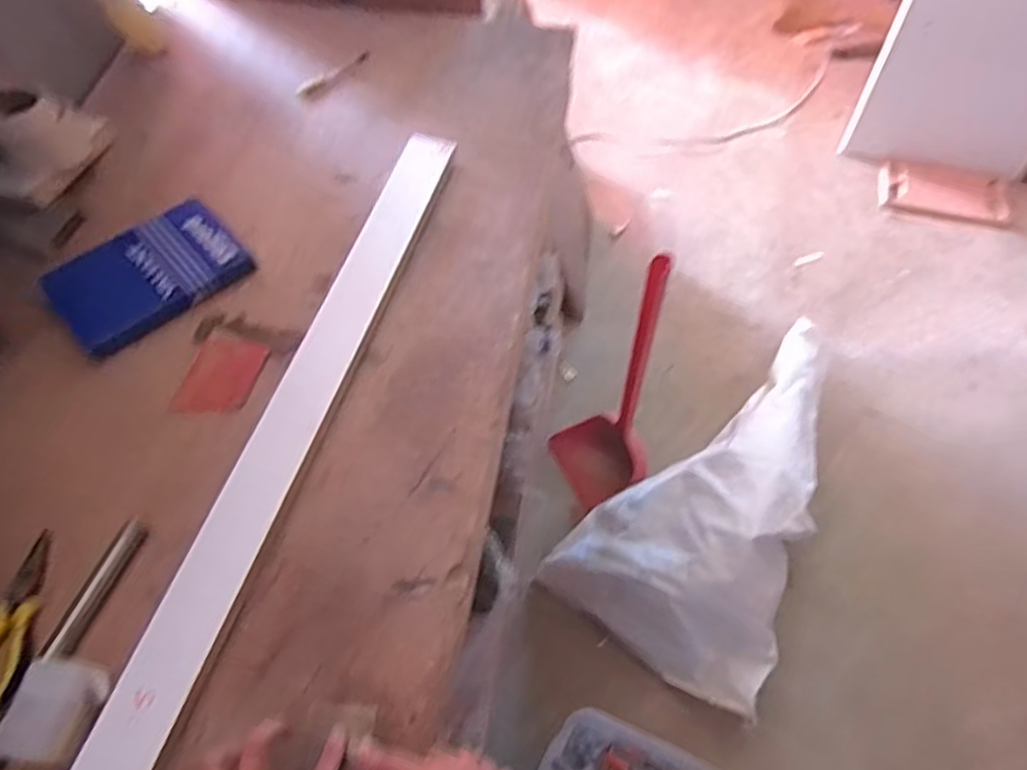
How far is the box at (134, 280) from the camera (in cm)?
83.0
